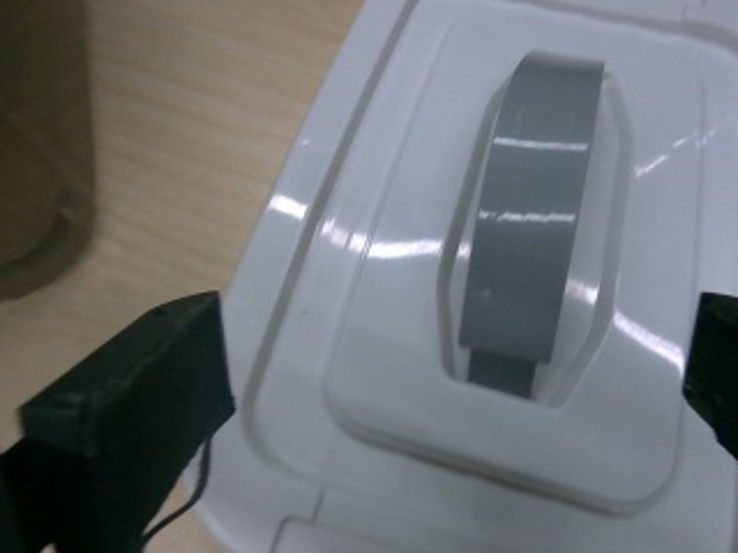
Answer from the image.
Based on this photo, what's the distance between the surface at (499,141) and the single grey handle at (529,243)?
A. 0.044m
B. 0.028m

B. 0.028m

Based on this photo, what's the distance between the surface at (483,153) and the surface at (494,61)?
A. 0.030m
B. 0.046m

B. 0.046m

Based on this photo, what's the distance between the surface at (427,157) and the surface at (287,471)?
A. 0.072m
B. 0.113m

B. 0.113m

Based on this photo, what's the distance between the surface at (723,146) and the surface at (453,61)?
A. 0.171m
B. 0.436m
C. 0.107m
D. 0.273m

C. 0.107m

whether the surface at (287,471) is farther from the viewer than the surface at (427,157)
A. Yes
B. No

B. No

